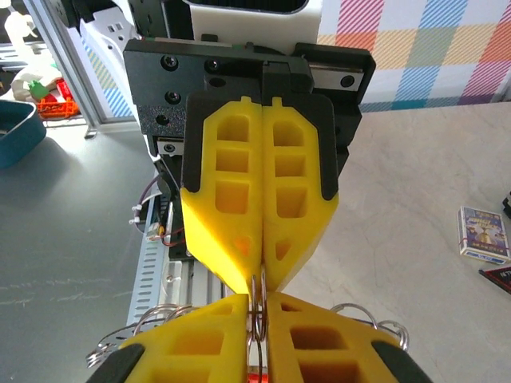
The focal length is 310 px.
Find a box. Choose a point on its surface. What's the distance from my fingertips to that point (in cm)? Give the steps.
Where the fingertips would meet: pixel (256, 310), depth ≈ 9.3 cm
Box: pixel (483, 238), depth ≈ 47.2 cm
Forward = object depth - fingertip depth = 47.2 - 9.3 = 37.9 cm
Right of the fingertips ≈ 35.1 cm
Down from the fingertips ≈ 3.5 cm
Straight-line distance = √(forward² + right² + down²) = √(37.9² + 35.1² + 3.5²) = 51.8 cm
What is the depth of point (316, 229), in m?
0.095
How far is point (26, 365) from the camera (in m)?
0.395
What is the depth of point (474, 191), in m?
0.560
